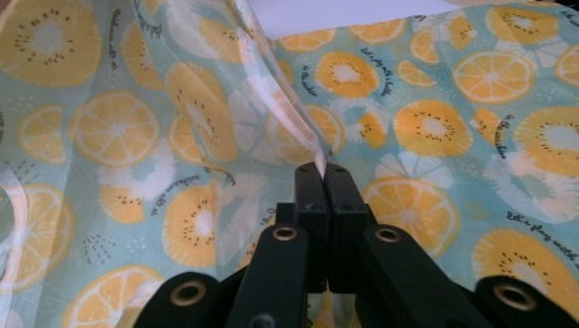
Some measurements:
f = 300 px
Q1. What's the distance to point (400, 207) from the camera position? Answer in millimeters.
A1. about 159 millimeters

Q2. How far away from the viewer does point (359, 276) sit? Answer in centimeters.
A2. about 7.4 centimeters

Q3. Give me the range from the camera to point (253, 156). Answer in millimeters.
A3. about 162 millimeters

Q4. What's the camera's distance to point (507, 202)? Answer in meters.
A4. about 0.156 meters

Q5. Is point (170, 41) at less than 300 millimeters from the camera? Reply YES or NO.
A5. YES

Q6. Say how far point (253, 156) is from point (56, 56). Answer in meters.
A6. about 0.117 meters

